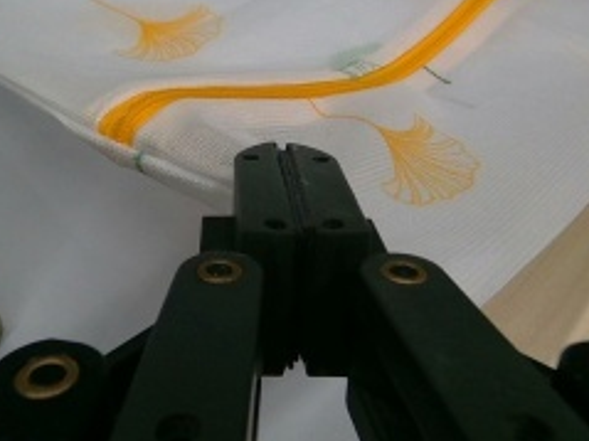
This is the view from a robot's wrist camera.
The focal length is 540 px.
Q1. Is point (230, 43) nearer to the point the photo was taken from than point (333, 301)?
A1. Nope.

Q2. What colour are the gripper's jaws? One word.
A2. Black

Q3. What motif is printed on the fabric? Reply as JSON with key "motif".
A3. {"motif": "fan-shaped leaves"}

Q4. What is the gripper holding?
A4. Nothing, its jaws are closed

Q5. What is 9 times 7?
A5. 63

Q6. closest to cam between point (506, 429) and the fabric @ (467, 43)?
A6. Point (506, 429).

